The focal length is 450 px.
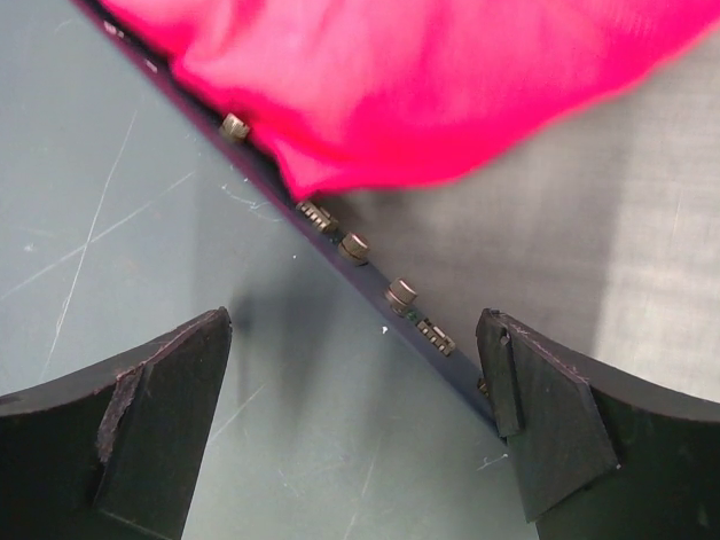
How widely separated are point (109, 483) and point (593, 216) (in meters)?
0.156

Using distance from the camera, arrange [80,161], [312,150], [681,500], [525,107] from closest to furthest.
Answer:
1. [681,500]
2. [525,107]
3. [312,150]
4. [80,161]

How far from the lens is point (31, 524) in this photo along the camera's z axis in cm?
6.6

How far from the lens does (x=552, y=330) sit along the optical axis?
16.2 cm

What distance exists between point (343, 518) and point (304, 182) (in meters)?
0.126

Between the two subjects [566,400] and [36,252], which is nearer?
[566,400]

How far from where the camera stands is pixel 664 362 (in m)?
0.151

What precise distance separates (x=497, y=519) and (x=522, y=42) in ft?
0.516

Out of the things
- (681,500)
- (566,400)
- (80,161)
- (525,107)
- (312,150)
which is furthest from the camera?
(80,161)

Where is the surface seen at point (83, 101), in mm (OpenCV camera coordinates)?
(-115, -70, 184)

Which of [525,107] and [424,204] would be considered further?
[424,204]

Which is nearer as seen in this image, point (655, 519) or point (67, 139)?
point (655, 519)

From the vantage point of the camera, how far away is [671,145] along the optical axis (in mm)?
145

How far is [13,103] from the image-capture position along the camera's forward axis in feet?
0.630

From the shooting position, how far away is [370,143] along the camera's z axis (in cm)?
16.1

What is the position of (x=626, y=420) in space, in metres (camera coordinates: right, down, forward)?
(0.041, 0.023, 0.068)

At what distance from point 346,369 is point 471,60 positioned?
11.6 cm

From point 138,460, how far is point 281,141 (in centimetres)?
12.0

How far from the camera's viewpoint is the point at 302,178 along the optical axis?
0.166 m

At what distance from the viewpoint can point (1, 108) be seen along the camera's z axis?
19.4cm

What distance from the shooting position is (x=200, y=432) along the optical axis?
0.405 ft

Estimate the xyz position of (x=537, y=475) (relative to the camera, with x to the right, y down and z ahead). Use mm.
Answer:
(40, 47, 102)

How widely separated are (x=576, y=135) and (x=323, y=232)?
0.096 metres
